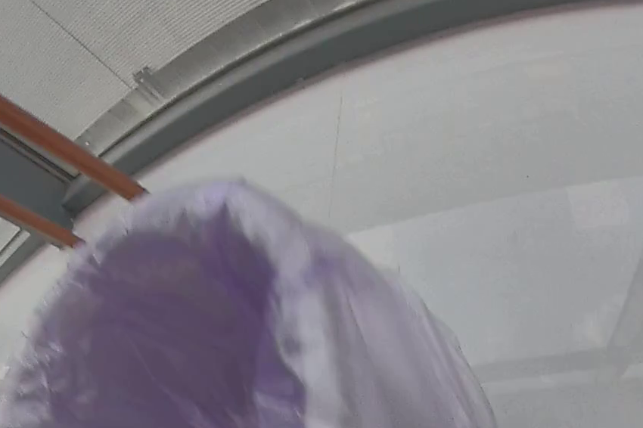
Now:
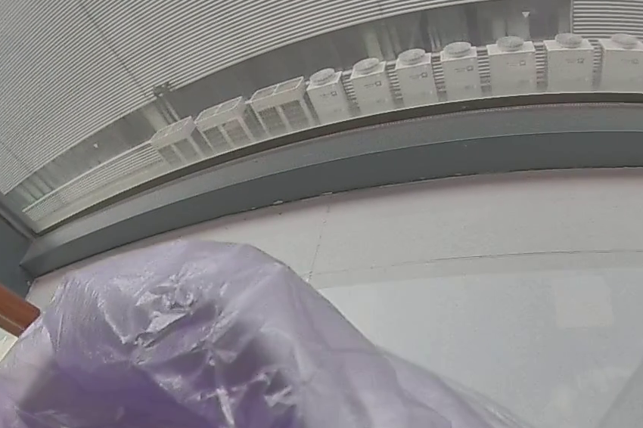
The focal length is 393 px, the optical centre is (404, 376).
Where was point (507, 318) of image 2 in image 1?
[507, 106]
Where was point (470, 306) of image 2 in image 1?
[476, 105]
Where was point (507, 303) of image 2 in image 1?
[505, 98]
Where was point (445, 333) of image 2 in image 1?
[458, 125]
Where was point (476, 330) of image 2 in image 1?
[484, 118]
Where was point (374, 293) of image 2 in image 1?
[395, 115]
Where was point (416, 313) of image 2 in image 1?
[432, 119]
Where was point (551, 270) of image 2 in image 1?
[537, 72]
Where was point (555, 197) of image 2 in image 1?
[533, 29]
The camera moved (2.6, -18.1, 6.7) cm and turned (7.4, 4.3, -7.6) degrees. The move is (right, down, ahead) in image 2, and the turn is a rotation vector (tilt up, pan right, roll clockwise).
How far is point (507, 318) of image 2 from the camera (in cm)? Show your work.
In image 1: (507, 106)
Lens distortion: too large to triangulate
Depth ≈ 35.8 cm
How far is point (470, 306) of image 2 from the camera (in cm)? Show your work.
In image 1: (476, 105)
Lens distortion: too large to triangulate
Depth ≈ 37.2 cm
